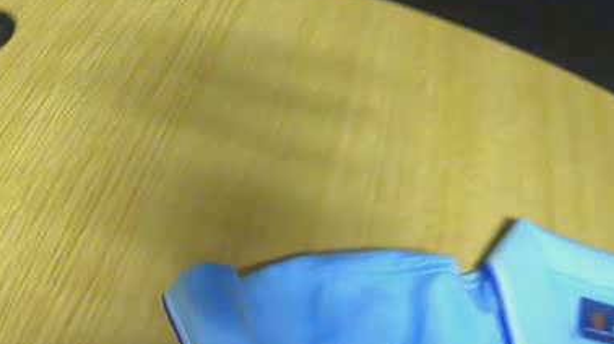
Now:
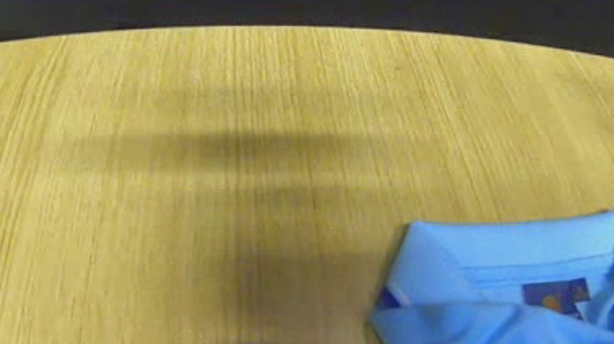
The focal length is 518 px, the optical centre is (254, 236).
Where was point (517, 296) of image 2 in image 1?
[574, 304]
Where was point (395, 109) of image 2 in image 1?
[521, 122]
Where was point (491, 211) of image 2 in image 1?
[573, 225]
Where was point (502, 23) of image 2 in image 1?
out of view
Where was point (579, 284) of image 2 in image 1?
out of view
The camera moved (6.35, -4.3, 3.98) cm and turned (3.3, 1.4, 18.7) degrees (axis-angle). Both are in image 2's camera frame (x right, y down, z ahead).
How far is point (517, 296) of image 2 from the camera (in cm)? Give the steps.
In image 1: (574, 304)
Lens distortion: too large to triangulate
Estimated depth ≈ 23.3 cm
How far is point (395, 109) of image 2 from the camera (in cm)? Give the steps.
In image 1: (521, 122)
Lens distortion: too large to triangulate
Estimated depth ≈ 32.3 cm
